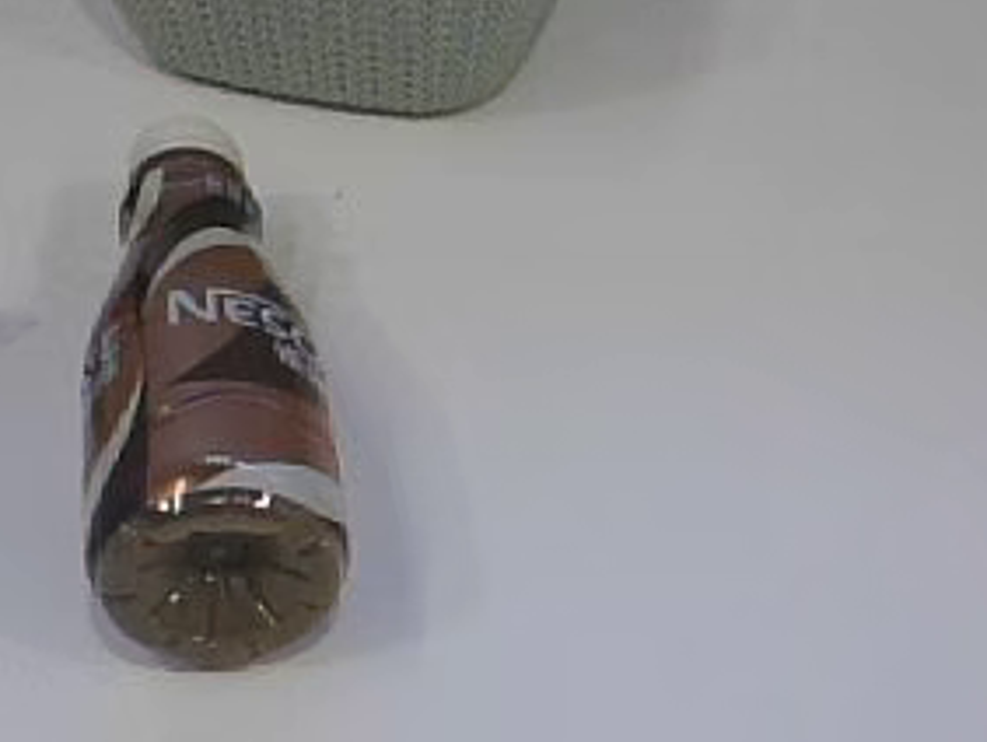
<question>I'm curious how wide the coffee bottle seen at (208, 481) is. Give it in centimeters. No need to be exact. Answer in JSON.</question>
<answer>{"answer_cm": 5}</answer>
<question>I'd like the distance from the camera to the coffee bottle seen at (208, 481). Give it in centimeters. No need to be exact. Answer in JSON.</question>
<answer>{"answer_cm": 36}</answer>
